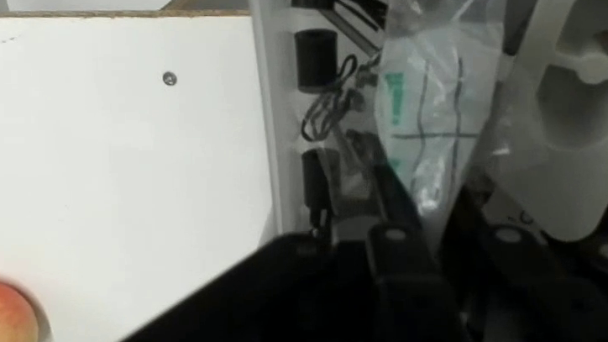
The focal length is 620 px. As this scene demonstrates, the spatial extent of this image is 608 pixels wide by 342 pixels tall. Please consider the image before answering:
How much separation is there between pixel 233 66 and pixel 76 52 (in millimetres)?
85

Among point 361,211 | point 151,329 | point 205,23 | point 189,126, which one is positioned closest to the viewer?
point 151,329

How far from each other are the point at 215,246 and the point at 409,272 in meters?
0.272

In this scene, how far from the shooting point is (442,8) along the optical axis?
139 mm

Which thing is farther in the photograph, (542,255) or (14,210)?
(14,210)

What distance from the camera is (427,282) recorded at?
103 mm

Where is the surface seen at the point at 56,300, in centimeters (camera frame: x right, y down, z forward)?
(-16.6, 8.7, 41.6)

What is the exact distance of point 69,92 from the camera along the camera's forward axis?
334mm

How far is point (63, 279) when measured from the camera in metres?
0.404

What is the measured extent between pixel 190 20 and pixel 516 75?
197 millimetres

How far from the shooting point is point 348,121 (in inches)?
7.28

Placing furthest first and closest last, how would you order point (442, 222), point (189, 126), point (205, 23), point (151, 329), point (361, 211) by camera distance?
point (189, 126), point (205, 23), point (361, 211), point (442, 222), point (151, 329)

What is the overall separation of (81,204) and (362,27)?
0.256 m

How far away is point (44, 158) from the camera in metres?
0.358

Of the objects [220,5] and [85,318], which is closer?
[220,5]

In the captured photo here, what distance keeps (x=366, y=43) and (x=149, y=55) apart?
17.5 cm

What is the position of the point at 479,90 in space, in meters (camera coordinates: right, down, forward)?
(0.039, -0.018, 0.138)

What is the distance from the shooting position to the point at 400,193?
0.489ft

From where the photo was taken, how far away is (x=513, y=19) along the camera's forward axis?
0.493 ft

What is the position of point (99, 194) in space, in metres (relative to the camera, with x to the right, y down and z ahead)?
(-0.121, 0.014, 0.364)

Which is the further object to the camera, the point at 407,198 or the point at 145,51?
the point at 145,51

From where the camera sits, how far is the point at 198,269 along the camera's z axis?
38.0 centimetres

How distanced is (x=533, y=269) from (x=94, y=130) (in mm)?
282
